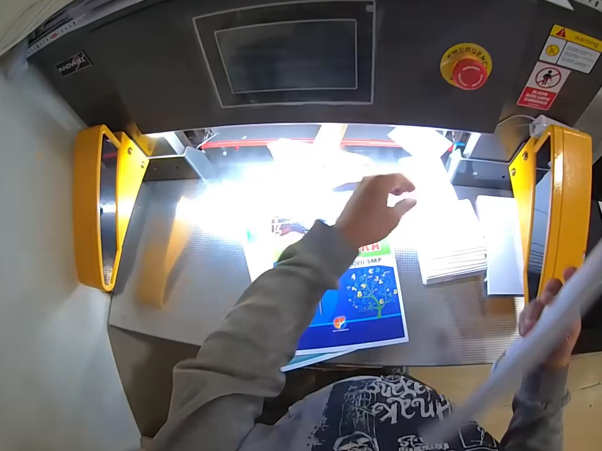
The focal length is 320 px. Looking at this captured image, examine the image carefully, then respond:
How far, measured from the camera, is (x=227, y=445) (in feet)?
0.72

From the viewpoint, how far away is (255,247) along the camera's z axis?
55.7 centimetres

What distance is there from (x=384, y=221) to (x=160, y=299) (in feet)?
1.73

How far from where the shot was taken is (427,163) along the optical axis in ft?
1.88

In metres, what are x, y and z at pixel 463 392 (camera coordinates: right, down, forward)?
(0.672, 0.726, 1.106)

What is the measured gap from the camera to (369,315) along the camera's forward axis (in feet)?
1.58

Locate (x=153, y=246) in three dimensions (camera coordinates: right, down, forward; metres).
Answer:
(-0.343, 0.046, 0.683)

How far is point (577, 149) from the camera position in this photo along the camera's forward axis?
30.4cm

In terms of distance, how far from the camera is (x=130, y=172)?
0.55m

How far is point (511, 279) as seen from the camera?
45.5cm

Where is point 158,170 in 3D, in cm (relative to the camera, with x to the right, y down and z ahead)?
(-30.9, -11.7, 63.3)

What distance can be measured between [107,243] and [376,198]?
60.5 cm

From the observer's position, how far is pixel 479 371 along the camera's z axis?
4.108 ft

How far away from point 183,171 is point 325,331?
43.2 cm

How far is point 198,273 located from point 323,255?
0.41m

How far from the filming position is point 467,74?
27.2 centimetres

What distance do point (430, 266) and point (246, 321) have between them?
31.9 centimetres

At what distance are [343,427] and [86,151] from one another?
1.810ft
